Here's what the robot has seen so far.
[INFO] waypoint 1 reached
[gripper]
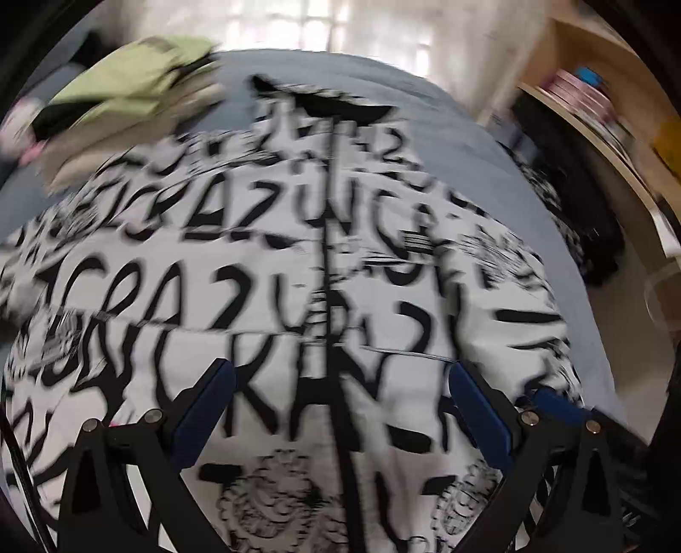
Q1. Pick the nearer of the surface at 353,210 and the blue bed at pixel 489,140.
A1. the surface at 353,210

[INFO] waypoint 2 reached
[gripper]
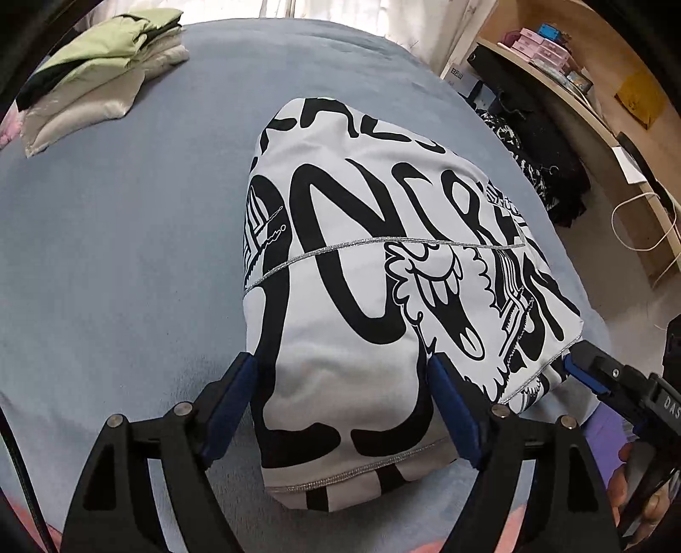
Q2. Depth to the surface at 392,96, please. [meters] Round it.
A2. approx. 0.42 m

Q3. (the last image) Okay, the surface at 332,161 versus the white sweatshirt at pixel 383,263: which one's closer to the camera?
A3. the white sweatshirt at pixel 383,263

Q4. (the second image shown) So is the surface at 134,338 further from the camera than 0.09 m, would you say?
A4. yes

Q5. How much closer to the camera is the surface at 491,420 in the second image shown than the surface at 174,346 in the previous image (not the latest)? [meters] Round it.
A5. 0.10 m

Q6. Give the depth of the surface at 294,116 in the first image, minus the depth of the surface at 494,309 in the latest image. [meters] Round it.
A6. 0.17 m

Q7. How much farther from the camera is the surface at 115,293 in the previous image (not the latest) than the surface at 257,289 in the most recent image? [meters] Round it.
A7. 0.04 m

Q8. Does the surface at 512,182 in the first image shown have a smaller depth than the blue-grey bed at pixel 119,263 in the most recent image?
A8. no

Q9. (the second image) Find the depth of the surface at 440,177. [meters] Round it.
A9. approx. 0.21 m

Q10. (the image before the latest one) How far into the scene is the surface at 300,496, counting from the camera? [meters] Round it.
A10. approx. 0.12 m

